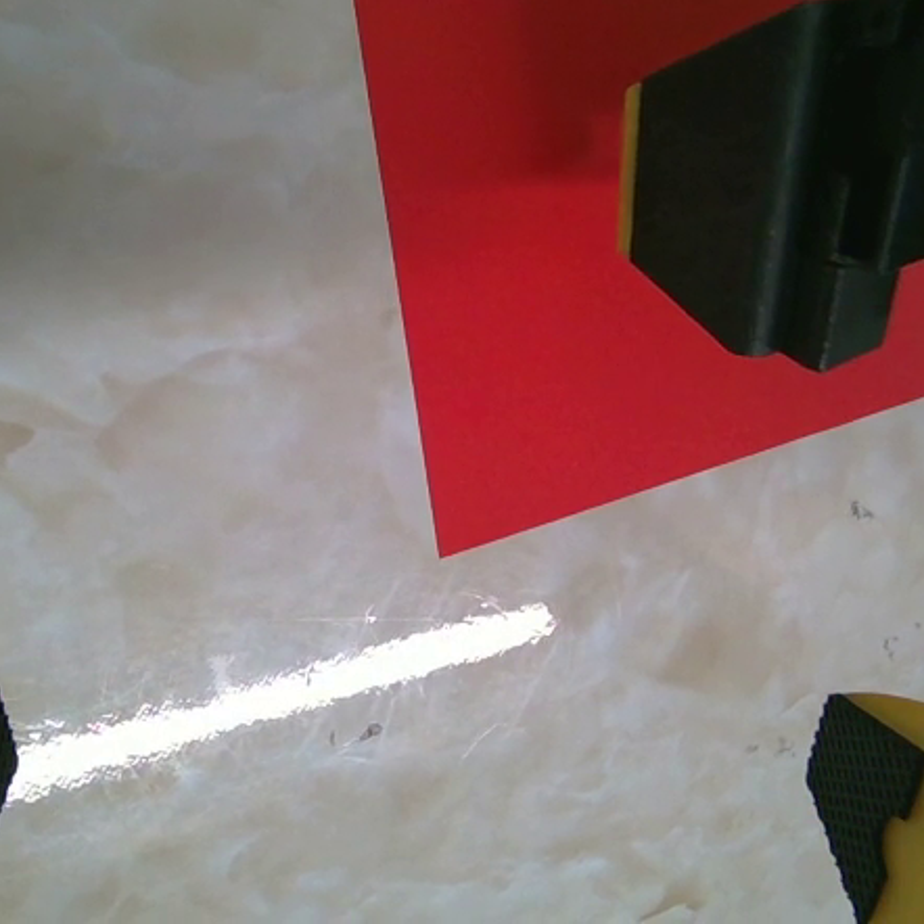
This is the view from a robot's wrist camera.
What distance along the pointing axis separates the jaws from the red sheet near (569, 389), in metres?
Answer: 0.128 m.
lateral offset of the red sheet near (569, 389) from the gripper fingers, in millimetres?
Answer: Right by 41 mm.
